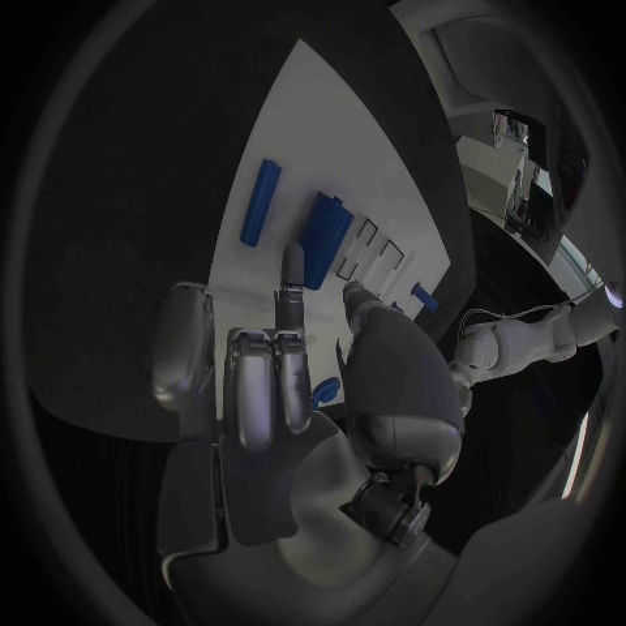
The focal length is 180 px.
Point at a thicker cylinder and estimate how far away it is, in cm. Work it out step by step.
Pixel: (326, 234)
Endpoints: (300, 232), (337, 249)
Span in pixels = √((337 - 300)² + (249 - 232)²) = 41 px
Physical span ≈ 3.1 cm
Distance from the camera = focal length × physical span / span in pixels = 180 × 3.1 / 41 = 13.6 cm
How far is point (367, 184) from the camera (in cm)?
14.5
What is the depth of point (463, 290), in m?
0.424
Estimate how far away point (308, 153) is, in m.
0.114
